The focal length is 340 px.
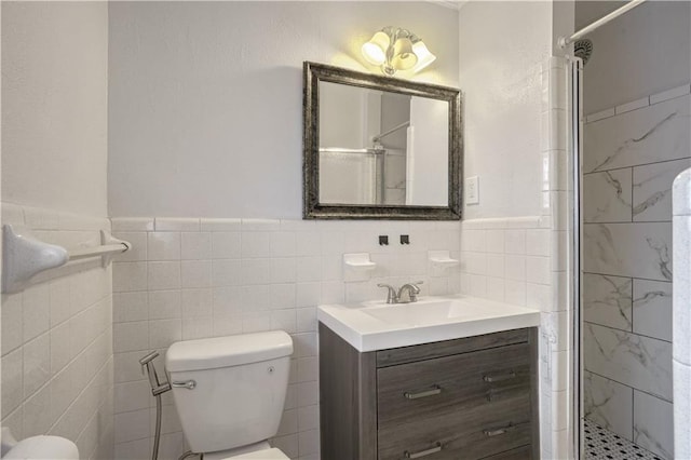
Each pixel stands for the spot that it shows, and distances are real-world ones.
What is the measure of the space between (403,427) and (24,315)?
1089 millimetres

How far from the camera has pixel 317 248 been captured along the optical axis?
1.57m

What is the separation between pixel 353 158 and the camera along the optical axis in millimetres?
1613

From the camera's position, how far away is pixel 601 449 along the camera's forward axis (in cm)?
176

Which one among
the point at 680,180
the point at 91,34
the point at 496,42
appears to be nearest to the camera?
the point at 680,180

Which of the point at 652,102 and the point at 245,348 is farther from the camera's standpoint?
the point at 652,102

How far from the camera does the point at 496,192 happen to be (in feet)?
5.32

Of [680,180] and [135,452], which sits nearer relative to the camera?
[680,180]

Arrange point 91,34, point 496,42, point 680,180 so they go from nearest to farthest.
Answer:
point 680,180 → point 91,34 → point 496,42

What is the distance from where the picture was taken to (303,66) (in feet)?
5.04

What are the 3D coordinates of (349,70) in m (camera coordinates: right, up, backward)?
(0.02, 0.74, -1.60)

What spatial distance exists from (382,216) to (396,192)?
0.14 metres

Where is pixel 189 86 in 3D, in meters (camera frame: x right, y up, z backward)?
(-0.63, 0.58, -1.40)

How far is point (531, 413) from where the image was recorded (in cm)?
138

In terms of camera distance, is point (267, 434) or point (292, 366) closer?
point (267, 434)

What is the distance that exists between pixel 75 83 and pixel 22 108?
352mm

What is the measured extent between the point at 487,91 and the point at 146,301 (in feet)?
5.82

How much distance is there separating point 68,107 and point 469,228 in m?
1.66

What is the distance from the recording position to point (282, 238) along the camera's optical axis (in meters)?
1.51

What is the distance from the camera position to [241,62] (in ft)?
4.82

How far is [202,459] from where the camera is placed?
48.1 inches

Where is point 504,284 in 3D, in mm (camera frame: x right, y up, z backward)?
(720, -246, -1559)

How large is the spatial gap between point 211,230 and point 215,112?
0.49 metres
